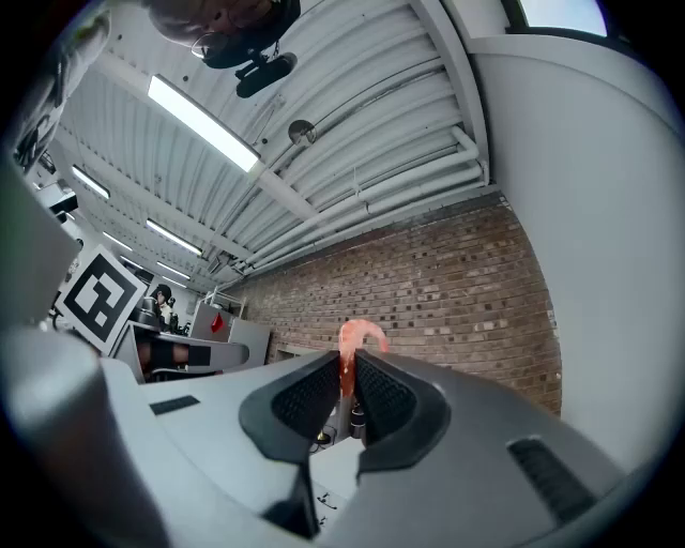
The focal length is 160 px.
Find the depth of the curled shrimp at x=361, y=335. Give it in metres. Digits only. -> 0.12
Find the depth of point x=397, y=126. Give it in metres. Digits only. -> 1.04
Find the depth of point x=324, y=316. Give it in metres. Digits only. -> 1.51
Find the depth of point x=245, y=288. Give it in metres. Digits only. -> 2.96
